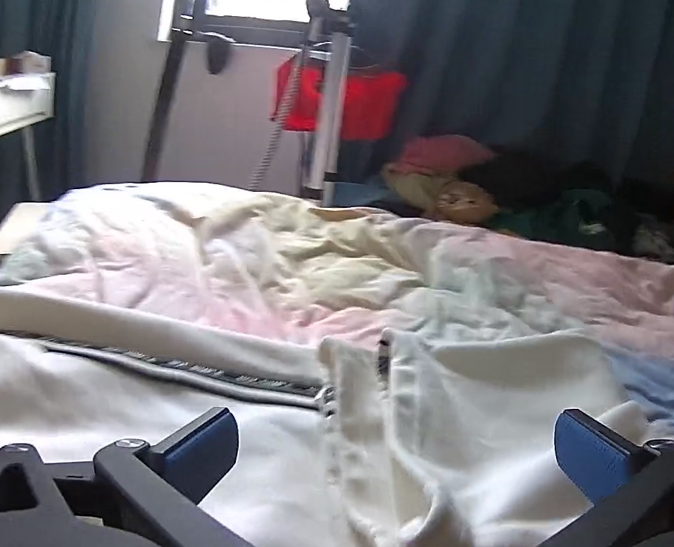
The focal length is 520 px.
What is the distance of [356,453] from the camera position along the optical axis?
34.0 cm

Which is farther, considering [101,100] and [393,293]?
[101,100]

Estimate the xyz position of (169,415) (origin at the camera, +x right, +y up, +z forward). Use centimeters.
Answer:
(-12.5, -10.3, 35.6)

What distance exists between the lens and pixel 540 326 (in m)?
0.603

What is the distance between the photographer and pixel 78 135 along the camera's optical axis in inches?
80.44

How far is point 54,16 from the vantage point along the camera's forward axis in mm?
1888

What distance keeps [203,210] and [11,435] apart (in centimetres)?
49.1

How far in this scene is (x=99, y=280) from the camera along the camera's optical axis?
0.536 m

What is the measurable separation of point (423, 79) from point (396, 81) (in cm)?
37.3

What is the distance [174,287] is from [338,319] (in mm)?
188

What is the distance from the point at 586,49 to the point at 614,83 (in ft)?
0.585

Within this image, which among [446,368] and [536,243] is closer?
[446,368]

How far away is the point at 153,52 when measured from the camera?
6.518ft

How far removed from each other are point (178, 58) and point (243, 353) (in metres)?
1.021

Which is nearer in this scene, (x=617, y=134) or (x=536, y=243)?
(x=536, y=243)

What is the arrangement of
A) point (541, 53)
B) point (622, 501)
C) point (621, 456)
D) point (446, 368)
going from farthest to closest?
point (541, 53)
point (446, 368)
point (621, 456)
point (622, 501)

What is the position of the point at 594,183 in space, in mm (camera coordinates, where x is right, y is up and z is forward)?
(861, 312, 1567)

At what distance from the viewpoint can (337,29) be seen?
4.063 feet

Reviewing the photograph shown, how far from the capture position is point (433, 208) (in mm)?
1513

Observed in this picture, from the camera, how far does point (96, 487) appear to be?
0.087 metres

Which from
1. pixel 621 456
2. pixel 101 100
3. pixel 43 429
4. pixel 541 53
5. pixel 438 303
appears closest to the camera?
pixel 621 456

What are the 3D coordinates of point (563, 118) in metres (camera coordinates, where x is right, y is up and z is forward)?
(0.857, 0.607, 1.786)

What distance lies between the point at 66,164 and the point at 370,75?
55.75 inches
